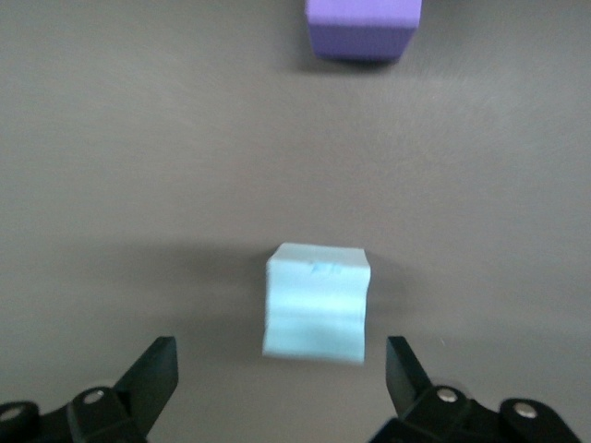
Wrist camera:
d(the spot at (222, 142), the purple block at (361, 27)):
5 inches
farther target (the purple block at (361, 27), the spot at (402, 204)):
the spot at (402, 204)
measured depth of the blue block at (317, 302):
8 inches
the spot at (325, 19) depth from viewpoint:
8 inches
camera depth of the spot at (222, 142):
10 inches
